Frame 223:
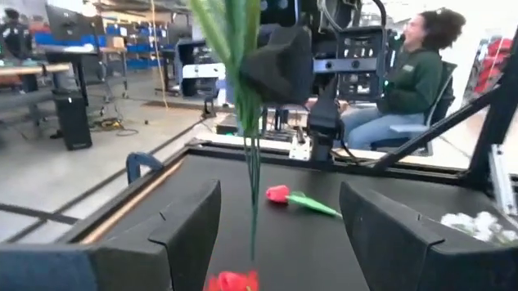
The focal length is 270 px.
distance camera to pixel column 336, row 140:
66.7 centimetres
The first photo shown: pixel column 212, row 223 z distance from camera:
9.2 centimetres
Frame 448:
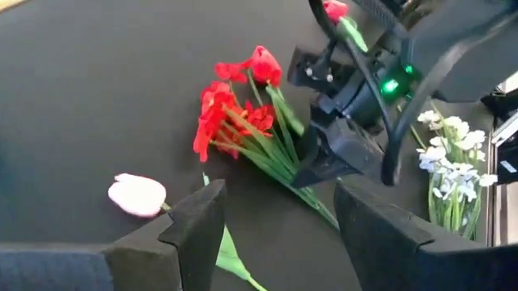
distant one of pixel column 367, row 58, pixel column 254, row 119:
Pixel column 254, row 119
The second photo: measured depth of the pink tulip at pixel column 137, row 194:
22.7 centimetres
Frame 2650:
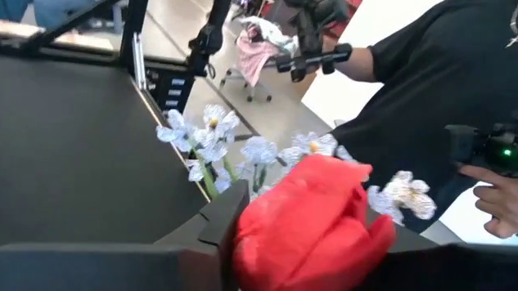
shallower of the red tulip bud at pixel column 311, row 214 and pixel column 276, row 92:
The red tulip bud at pixel column 311, row 214
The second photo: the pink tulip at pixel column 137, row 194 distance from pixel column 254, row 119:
14.1 centimetres
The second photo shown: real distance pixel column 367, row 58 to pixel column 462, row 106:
48.3 centimetres
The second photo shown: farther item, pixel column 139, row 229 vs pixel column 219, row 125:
Pixel column 219, row 125
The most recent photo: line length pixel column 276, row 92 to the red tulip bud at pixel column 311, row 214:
372.6 centimetres
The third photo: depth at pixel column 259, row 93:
329.4 centimetres
